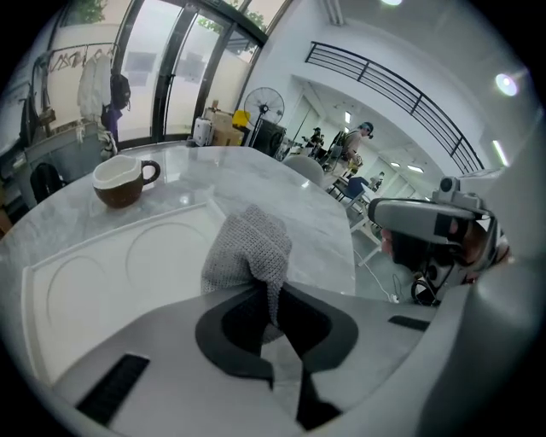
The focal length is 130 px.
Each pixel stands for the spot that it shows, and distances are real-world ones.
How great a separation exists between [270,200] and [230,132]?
7.559ft

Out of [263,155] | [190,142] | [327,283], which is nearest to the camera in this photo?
[327,283]

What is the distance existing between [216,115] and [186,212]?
2.612m

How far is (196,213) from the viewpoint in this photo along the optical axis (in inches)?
5.64

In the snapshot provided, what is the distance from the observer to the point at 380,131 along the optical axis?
2764mm

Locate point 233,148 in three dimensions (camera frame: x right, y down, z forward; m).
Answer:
(-0.188, -0.341, 0.582)

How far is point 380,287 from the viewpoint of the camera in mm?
1350

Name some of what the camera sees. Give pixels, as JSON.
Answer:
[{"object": "grey knitted cloth", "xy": [249, 247]}, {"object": "flat white rectangular box", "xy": [111, 281]}]

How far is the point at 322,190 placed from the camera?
0.638m

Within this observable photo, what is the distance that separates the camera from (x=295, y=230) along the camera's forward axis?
0.318 metres

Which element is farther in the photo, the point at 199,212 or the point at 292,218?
the point at 292,218

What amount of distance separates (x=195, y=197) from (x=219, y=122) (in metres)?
2.597

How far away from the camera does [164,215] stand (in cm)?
12.1

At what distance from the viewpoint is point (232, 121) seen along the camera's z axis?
2377mm

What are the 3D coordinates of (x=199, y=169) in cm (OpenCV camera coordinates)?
(-21.5, -14.4, 34.3)

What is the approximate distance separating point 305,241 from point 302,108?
18.308ft

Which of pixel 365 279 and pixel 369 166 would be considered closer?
pixel 365 279

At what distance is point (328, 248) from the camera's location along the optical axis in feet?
1.043
